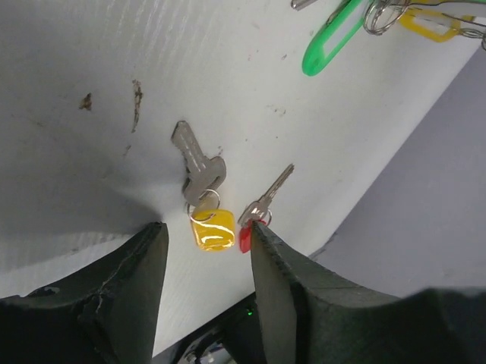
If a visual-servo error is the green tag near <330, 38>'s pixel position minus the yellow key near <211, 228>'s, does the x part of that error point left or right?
right
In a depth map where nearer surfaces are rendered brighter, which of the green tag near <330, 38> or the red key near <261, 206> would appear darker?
the red key
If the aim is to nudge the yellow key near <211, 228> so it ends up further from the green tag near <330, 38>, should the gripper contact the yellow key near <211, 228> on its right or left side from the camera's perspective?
right
